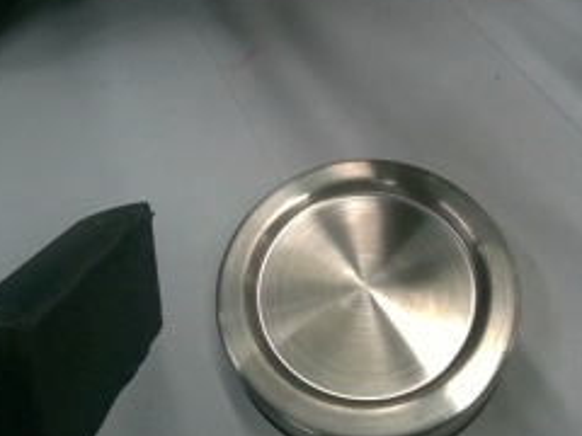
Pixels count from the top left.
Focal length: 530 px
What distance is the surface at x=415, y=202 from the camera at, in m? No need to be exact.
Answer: about 0.13m
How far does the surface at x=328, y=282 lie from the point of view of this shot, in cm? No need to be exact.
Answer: about 13cm
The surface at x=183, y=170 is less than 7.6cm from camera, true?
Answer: no
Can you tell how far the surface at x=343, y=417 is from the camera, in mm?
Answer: about 112mm
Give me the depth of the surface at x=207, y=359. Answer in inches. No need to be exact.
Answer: about 6in
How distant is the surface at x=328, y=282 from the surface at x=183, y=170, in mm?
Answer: about 71mm
